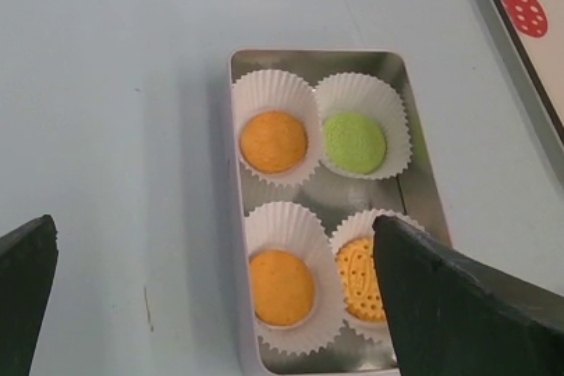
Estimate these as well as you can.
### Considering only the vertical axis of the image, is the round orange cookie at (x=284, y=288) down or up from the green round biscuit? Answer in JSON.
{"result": "down"}

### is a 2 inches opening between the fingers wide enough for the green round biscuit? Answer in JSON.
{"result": true}

